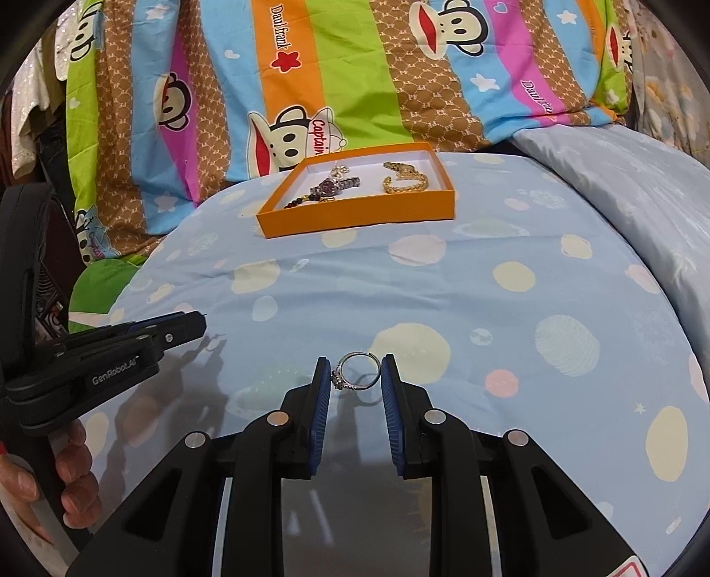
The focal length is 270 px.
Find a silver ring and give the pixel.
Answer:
(356, 370)

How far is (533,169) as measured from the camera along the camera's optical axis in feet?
1.05

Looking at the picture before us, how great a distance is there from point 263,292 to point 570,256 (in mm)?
272

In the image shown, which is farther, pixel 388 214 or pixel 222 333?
pixel 388 214

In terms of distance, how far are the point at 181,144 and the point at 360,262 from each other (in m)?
0.67

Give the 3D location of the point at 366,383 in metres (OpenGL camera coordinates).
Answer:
(0.006, -0.048, -0.152)

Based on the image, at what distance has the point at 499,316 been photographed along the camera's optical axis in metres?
0.16

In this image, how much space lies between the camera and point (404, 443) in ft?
0.23

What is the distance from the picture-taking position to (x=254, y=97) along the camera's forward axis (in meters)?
0.44

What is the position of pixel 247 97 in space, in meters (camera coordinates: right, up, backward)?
(-0.232, 0.430, -0.439)

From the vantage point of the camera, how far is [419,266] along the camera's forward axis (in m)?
0.21

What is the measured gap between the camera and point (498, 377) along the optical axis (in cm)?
13.6

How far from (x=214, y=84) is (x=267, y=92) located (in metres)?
0.17

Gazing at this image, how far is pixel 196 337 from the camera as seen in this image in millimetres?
164

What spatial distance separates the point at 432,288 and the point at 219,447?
0.547 feet

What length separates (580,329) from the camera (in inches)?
5.45

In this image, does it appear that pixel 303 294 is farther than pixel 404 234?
No

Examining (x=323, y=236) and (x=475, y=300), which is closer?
(x=475, y=300)

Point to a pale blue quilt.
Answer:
[621, 177]
